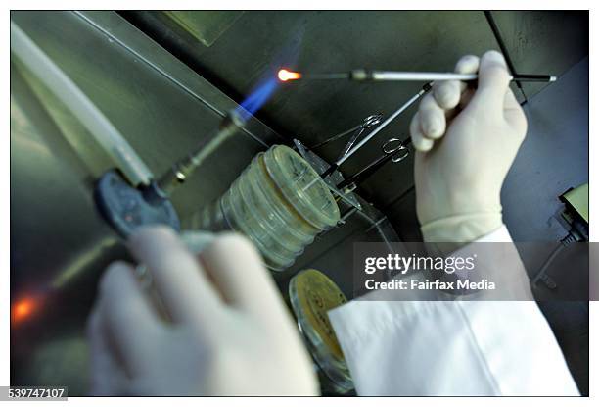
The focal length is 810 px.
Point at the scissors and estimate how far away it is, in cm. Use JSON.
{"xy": [388, 155], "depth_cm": 69.1}
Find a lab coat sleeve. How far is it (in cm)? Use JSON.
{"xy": [450, 346], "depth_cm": 60.7}
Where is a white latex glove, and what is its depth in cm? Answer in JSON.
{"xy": [198, 328], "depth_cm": 44.7}
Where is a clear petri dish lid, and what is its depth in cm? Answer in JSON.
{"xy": [318, 323], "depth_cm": 62.8}
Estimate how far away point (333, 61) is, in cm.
70.0
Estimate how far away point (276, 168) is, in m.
0.622
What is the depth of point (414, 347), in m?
0.614
